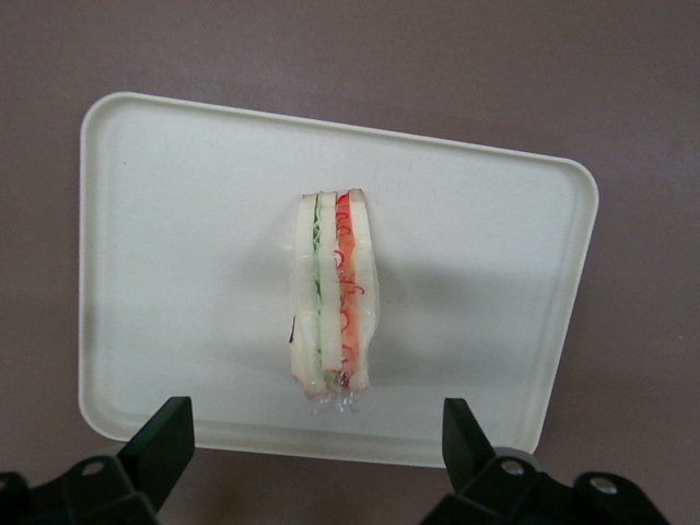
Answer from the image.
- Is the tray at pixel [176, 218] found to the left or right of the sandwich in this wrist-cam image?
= left
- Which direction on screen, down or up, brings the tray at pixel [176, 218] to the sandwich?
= down
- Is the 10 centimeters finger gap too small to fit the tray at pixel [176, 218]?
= yes
